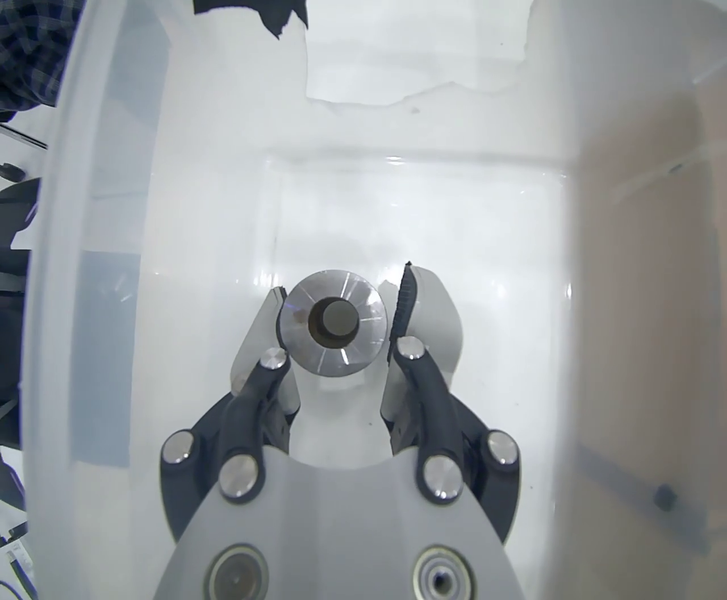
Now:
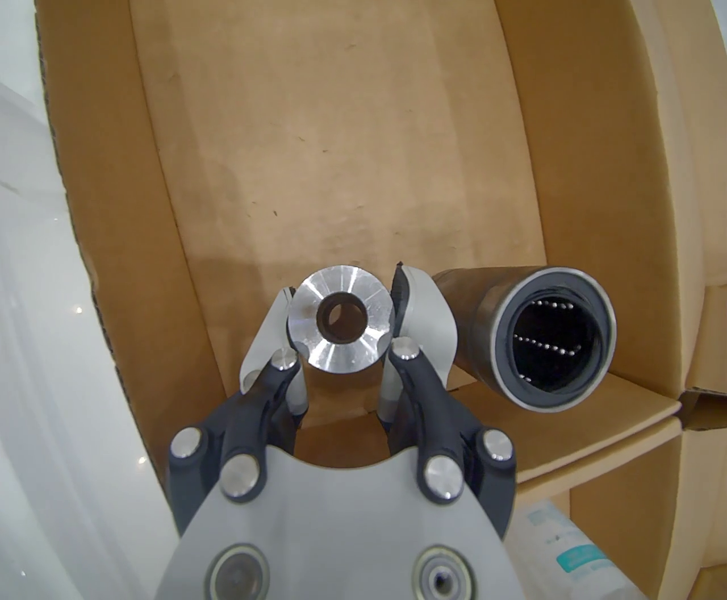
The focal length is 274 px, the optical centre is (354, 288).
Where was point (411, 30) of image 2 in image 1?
out of view
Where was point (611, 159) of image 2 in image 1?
out of view
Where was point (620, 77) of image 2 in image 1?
out of view
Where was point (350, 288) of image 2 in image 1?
moved
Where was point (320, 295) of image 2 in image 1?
moved
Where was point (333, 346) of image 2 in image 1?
moved
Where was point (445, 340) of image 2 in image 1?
moved
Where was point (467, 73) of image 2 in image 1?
out of view
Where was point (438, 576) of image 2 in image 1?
on the gripper
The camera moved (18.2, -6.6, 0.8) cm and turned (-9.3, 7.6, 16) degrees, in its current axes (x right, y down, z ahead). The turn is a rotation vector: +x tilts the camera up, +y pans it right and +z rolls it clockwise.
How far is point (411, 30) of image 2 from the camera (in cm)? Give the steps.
Same point in image 1: out of view, so can't triangulate
Depth by eye: about 14.3 cm
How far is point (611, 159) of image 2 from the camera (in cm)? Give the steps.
Same point in image 1: out of view, so can't triangulate
Depth by eye: about 11.5 cm
